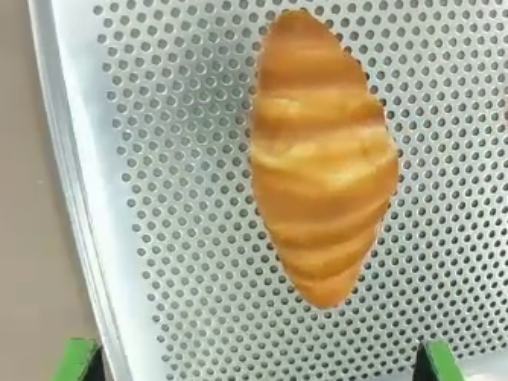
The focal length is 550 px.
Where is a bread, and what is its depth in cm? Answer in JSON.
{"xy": [324, 153], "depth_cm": 23.1}
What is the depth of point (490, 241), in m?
0.305
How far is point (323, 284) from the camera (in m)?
0.267
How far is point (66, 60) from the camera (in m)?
0.251
